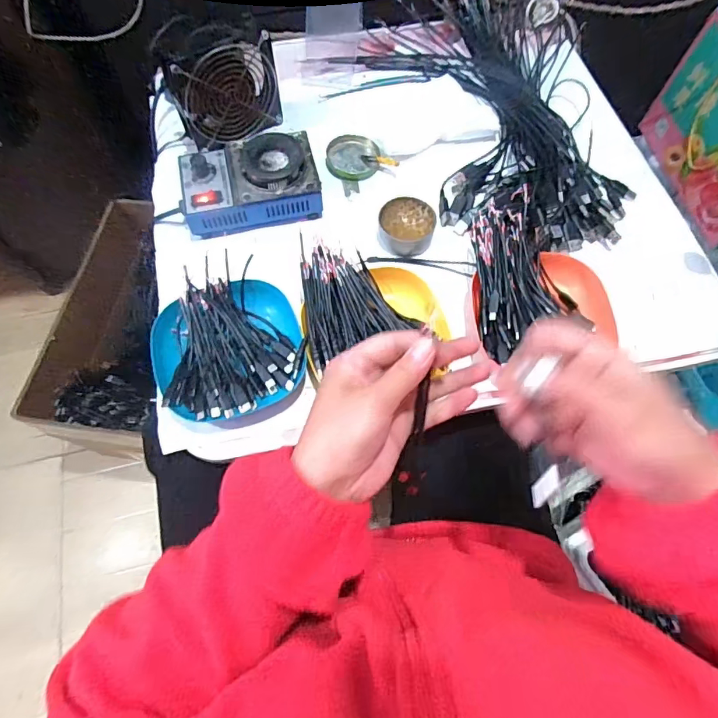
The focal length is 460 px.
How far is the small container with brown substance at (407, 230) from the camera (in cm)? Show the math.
Edge pixels: (407, 196), (407, 257)
True size ~ 6.8 cm
Size in pixels = 257 - 196 = 61 px
Depth = focal length * true size / size in pixels = 460 * 6.8 / 61 = 51.3 cm
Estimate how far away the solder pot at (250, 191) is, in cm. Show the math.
Edge pixels: (181, 201), (318, 175)
True size ~ 15.6 cm
Size in pixels = sqrt((318 - 181)**2 + (201 - 175)**2) = 139 px
Depth = focal length * true size / size in pixels = 460 * 15.6 / 139 = 51.6 cm
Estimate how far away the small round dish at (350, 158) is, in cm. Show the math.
Edge pixels: (325, 155), (380, 155)
True size ~ 6.8 cm
Size in pixels = 380 - 325 = 55 px
Depth = focal length * true size / size in pixels = 460 * 6.8 / 55 = 56.9 cm
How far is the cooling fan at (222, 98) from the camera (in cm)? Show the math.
Edge pixels: (164, 86), (271, 44)
True size ~ 13.4 cm
Size in pixels = sqrt((271 - 164)**2 + (86 - 44)**2) = 115 px
Depth = focal length * true size / size in pixels = 460 * 13.4 / 115 = 53.6 cm
